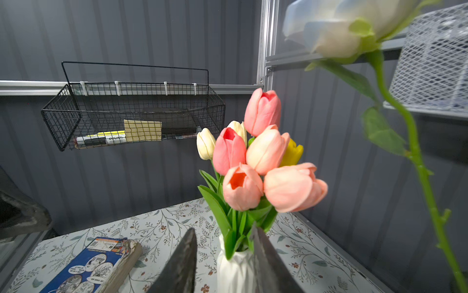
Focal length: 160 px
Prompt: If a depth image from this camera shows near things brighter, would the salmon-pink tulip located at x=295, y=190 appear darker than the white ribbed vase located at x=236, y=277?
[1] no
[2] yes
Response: 1

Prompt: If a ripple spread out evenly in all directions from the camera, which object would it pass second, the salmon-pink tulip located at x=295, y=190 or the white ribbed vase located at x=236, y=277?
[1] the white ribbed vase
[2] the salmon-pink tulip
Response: 1

